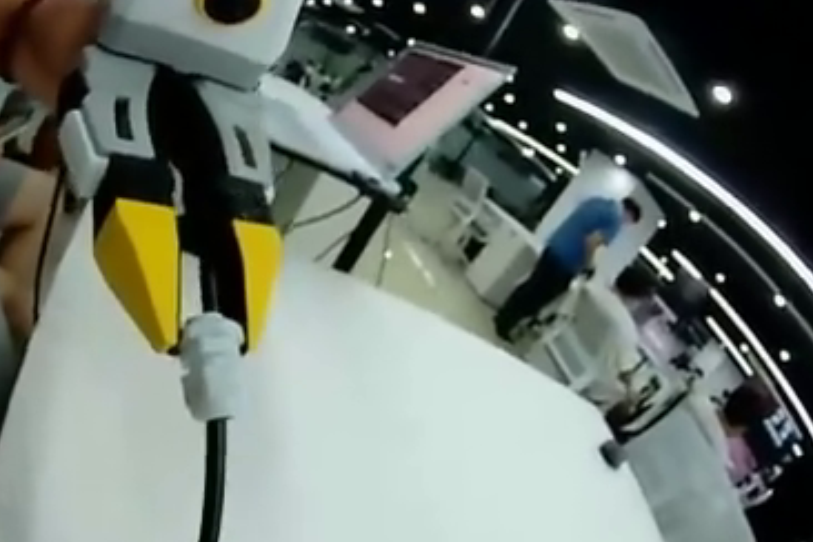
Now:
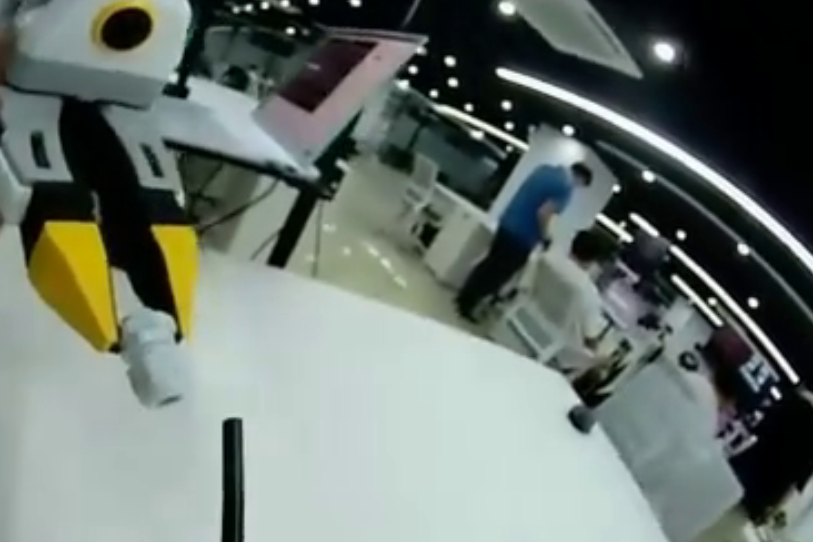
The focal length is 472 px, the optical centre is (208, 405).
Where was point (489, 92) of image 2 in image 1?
[545, 112]
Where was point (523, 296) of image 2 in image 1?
[561, 322]
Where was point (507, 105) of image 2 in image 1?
[561, 127]
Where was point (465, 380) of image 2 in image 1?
[511, 405]
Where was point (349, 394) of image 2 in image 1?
[411, 409]
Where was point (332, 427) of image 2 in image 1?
[396, 441]
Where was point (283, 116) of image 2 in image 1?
[362, 125]
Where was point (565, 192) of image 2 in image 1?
[614, 224]
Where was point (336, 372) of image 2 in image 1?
[400, 386]
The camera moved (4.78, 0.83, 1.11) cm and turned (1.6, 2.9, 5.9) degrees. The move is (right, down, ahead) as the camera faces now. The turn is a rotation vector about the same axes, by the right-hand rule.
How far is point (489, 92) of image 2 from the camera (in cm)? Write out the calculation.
In image 1: (545, 112)
Lens distortion: too large to triangulate
Depth ≈ 408.7 cm
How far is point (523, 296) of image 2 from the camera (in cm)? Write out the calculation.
In image 1: (561, 322)
Lens distortion: too large to triangulate
Depth ≈ 242.5 cm
